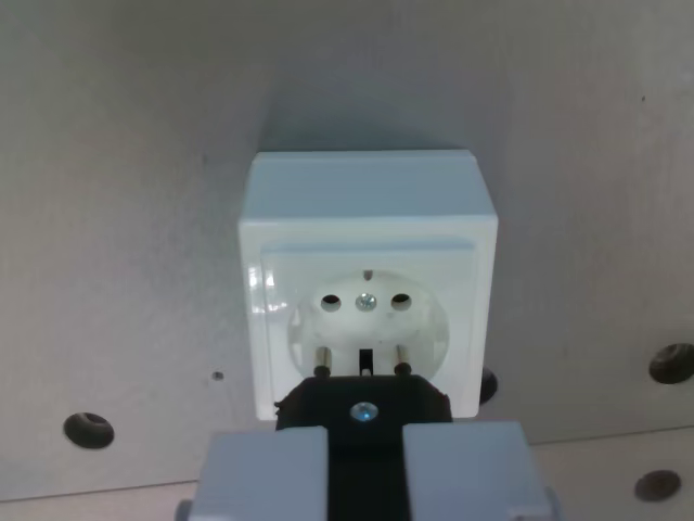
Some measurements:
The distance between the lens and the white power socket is 157 millimeters.
